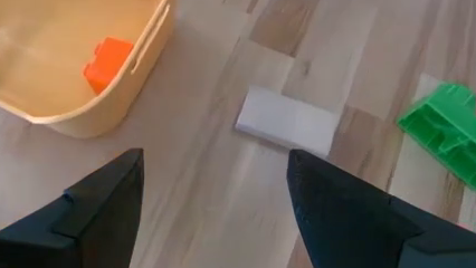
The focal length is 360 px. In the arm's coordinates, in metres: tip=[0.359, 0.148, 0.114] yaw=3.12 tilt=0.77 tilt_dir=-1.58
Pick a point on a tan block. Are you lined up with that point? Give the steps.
Tan block: at (286, 120)
Spot straight below the gripper: (208, 218)
Offset right in the picture ≈ 0.051 m
Offset up in the picture ≈ 0.060 m
Picture right, in the arm's axes = (cos(yaw), sin(yaw)) = (cos(3.12), sin(3.12)) = (-1.000, 0.022)
Picture up, in the arm's axes = (-sin(yaw), cos(yaw)) = (-0.022, -1.000)
Move = offset right × picture right + offset up × picture up = 0.051 × (-1.000, 0.022) + 0.060 × (-0.022, -1.000) = (-0.052, -0.059) m
New position = tip + move = (0.359, 0.148) + (-0.052, -0.059) = (0.307, 0.089) m
Length of the move = √((-0.052)² + (-0.059)²) = 0.079 m
Lined up (within 0.02 m)? 0.079 ≥ 0.02, so no
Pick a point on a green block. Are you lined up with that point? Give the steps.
Green block: at (463, 134)
Spot straight below the gripper: (208, 218)
Offset right in the picture ≈ 0.153 m
Offset up in the picture ≈ 0.045 m
Picture right, in the arm's axes = (cos(yaw), sin(yaw)) = (cos(3.12), sin(3.12)) = (-1.000, 0.022)
Picture up, in the arm's axes = (-sin(yaw), cos(yaw)) = (-0.022, -1.000)
Move = offset right × picture right + offset up × picture up = 0.153 × (-1.000, 0.022) + 0.045 × (-0.022, -1.000) = (-0.154, -0.042) m
New position = tip + move = (0.359, 0.148) + (-0.154, -0.042) = (0.205, 0.106) m
Length of the move = √((-0.154)² + (-0.042)²) = 0.160 m
Lined up (within 0.02 m)? 0.160 ≥ 0.02, so no
